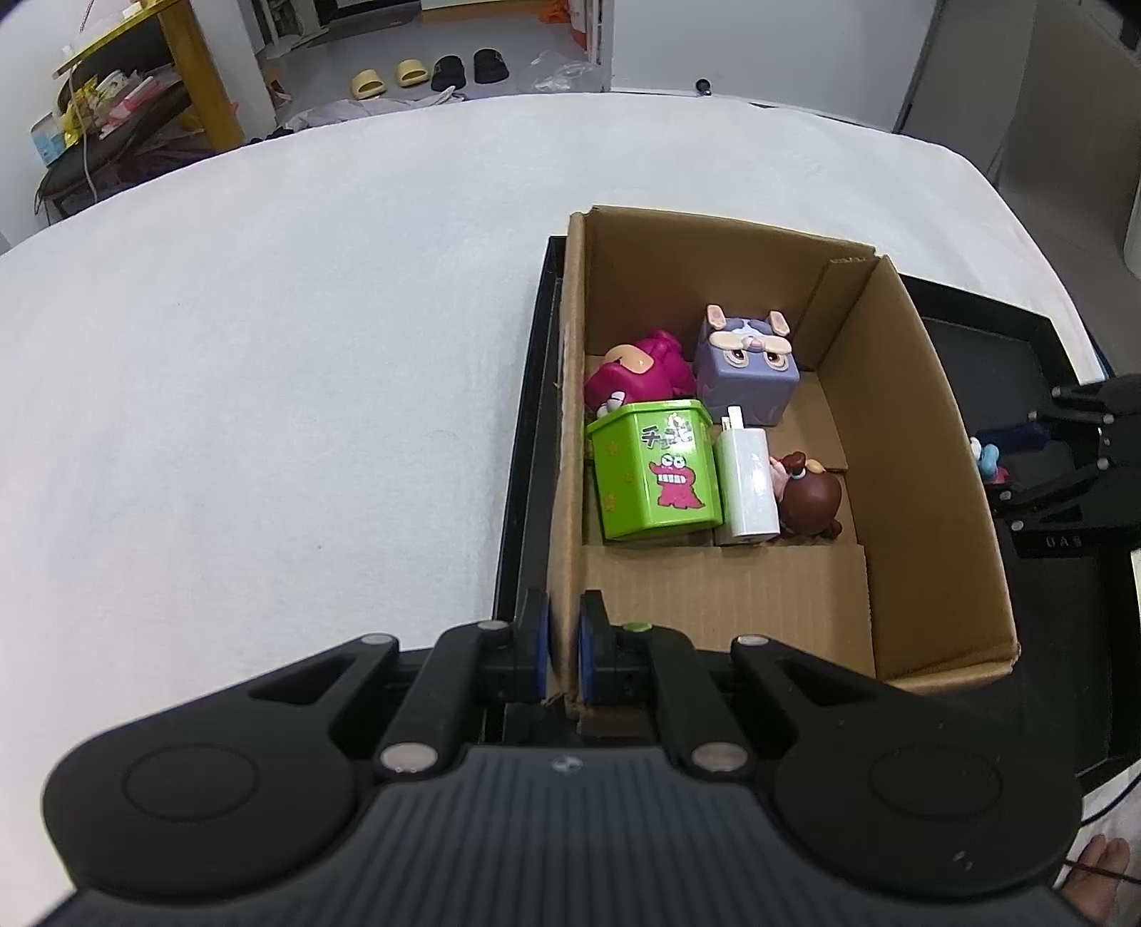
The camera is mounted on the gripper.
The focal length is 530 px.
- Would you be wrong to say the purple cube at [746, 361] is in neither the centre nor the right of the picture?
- Yes
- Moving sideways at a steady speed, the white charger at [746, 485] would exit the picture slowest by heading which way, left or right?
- Left
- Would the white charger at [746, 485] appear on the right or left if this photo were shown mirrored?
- Left
